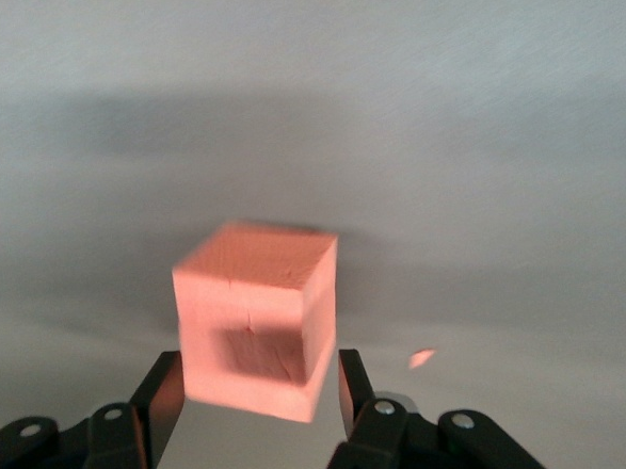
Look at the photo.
I'm teleoperating. How do I nudge the gripper in its own frame to get to the block at x=255, y=289? Reply in plain English.
Looks like 0.2 centimeters to the left, 3.2 centimeters up and 0.1 centimeters back.
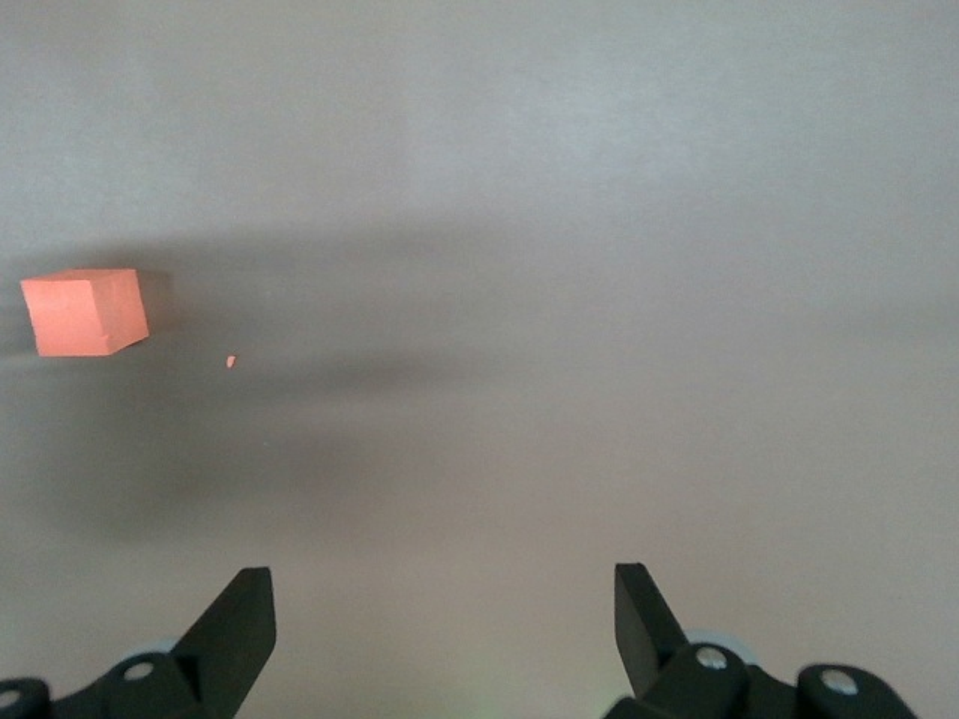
I'm teleoperating. How do I nudge the gripper in its own frame to get to the orange block? Reply in plain English.
Looks like 30.0 centimeters to the left, 6.3 centimeters up and 30.5 centimeters forward.
